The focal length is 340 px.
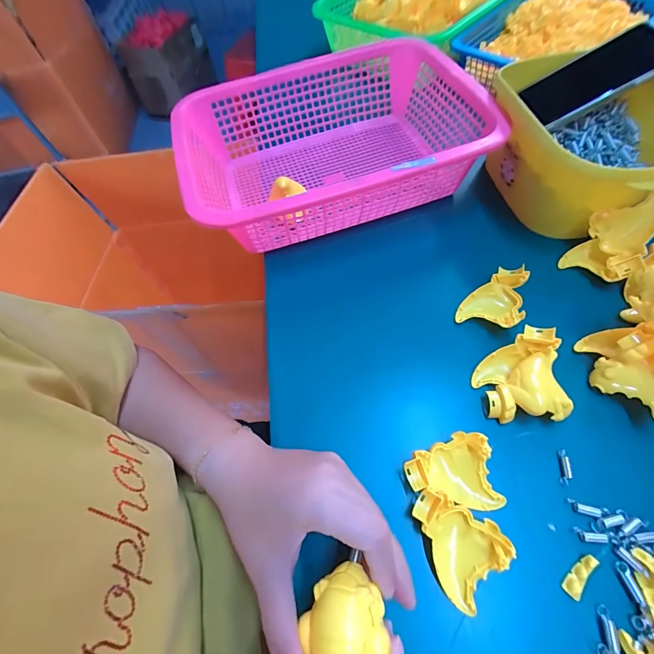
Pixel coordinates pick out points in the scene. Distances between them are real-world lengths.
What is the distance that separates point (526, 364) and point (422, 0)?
0.647 metres

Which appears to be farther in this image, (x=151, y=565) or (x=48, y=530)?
(x=151, y=565)

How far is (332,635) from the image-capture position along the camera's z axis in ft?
0.594

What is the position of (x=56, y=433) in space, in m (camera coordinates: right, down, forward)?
(-0.149, 0.059, 0.191)

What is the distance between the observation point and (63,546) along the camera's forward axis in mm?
170

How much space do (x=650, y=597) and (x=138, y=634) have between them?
31.4cm

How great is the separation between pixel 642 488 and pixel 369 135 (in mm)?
523

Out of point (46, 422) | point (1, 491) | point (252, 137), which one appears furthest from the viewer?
point (252, 137)

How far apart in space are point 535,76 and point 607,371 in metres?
0.342

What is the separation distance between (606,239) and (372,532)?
0.367 metres

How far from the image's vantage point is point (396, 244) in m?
0.406

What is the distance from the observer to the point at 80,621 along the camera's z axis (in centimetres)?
16.7

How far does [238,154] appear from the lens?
49.2 centimetres

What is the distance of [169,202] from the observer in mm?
727

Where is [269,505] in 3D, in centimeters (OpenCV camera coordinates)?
(-3.6, 11.1, 21.3)

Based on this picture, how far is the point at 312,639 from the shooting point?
18.5cm

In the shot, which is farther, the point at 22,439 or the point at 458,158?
the point at 458,158

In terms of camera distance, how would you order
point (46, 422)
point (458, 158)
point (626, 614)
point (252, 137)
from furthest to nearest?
point (252, 137)
point (458, 158)
point (626, 614)
point (46, 422)

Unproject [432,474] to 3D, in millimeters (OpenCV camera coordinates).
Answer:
(84, 118, 271)

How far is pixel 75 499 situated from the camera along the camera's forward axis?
182 millimetres

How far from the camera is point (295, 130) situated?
50.0cm

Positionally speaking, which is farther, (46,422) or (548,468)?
(548,468)
